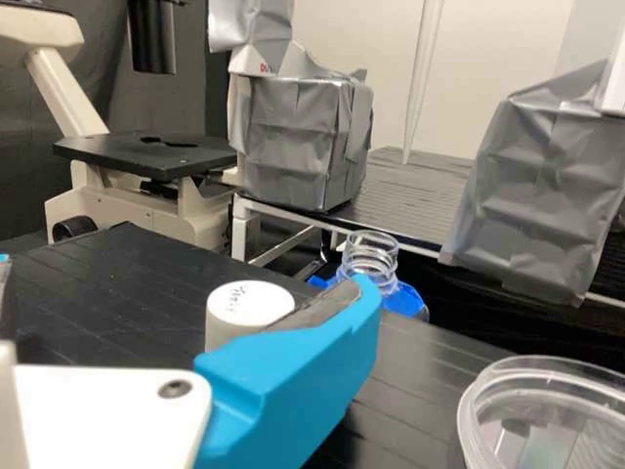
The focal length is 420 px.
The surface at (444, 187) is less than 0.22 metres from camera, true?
No.

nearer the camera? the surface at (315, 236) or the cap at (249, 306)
cap at (249, 306)

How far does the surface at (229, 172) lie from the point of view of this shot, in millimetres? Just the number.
444

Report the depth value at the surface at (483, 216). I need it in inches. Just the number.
11.6

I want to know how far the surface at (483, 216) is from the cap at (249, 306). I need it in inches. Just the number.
7.5

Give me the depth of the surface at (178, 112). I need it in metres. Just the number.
1.231

